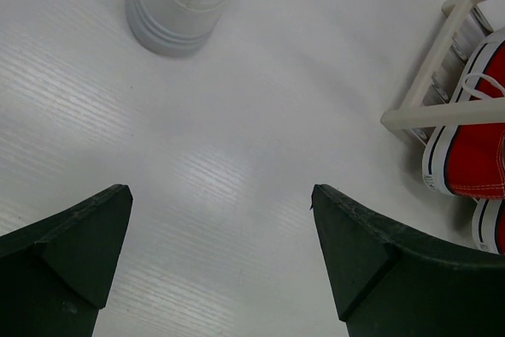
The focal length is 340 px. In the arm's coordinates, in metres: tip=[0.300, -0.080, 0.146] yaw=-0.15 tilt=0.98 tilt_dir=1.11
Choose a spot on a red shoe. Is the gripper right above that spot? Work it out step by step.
Red shoe: at (464, 164)
Spot straight below the gripper: (158, 178)
Gap right in the picture ≈ 0.279 m
Gap up in the picture ≈ 0.009 m
Picture right, in the arm's axes = (cos(yaw), sin(yaw)) = (cos(-0.15), sin(-0.15)) = (0.989, -0.149)
Picture up, in the arm's axes = (-sin(yaw), cos(yaw)) = (0.149, 0.989)
Move = gap right × picture right + gap up × picture up = 0.279 × (0.989, -0.149) + 0.009 × (0.149, 0.989) = (0.277, -0.033) m
Target = tip + move = (0.300, -0.080) + (0.277, -0.033) = (0.577, -0.113) m
Length of the move = √(0.277² + (-0.033)²) = 0.279 m
Lined up (within 0.02 m)? 0.279 ≥ 0.02, so no
